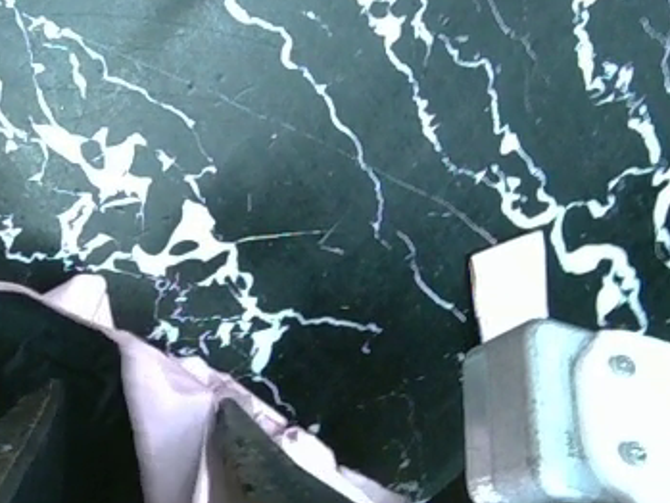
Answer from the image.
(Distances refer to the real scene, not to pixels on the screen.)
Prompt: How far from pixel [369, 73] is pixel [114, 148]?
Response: 8.7 cm

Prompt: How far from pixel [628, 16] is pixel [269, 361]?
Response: 17.6 cm

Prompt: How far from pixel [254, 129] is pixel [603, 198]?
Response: 15.8 cm

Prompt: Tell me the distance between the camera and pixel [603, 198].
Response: 35.2 cm

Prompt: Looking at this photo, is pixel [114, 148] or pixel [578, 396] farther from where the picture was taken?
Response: Pixel [114, 148]

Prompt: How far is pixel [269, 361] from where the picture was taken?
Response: 29.0 cm

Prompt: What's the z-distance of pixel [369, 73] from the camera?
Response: 27.4 cm

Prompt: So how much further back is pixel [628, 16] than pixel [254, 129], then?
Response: 6.9 cm

